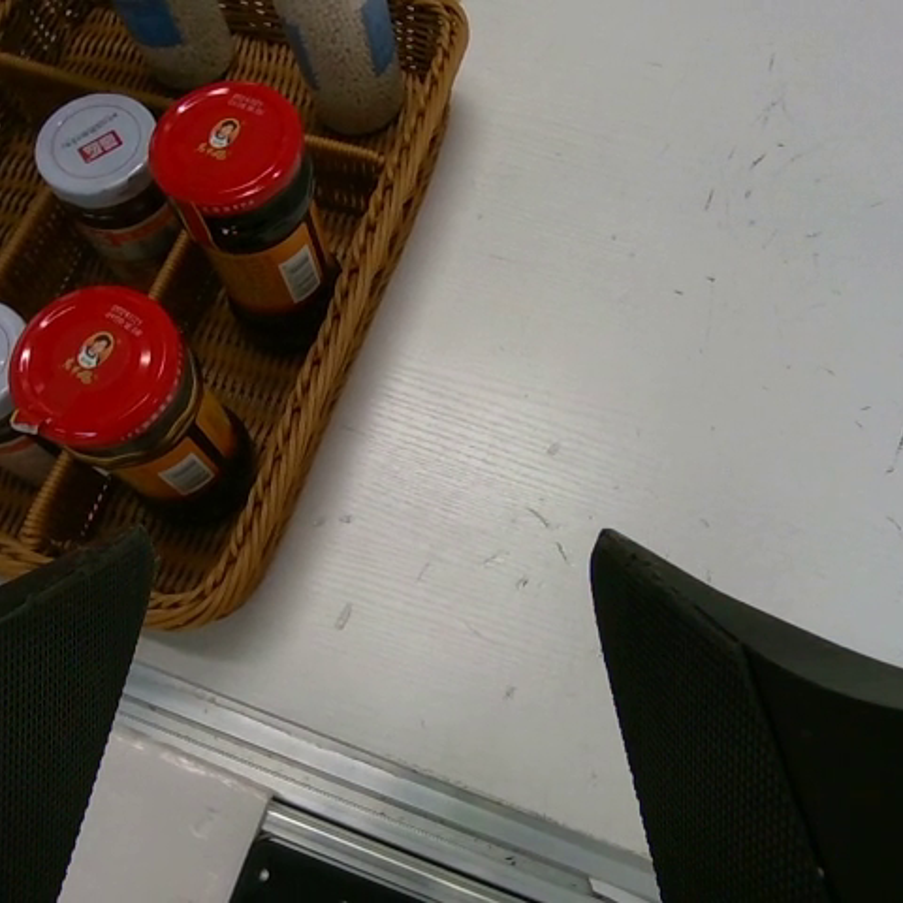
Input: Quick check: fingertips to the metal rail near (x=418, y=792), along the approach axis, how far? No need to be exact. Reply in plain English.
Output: I'd say 19mm.
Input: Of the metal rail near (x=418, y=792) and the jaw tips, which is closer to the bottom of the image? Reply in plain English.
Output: The metal rail near (x=418, y=792) is nearer the bottom of the image than the jaw tips.
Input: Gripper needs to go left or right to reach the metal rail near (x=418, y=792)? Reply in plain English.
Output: From what I can see, right.
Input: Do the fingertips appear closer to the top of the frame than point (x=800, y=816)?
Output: Yes.
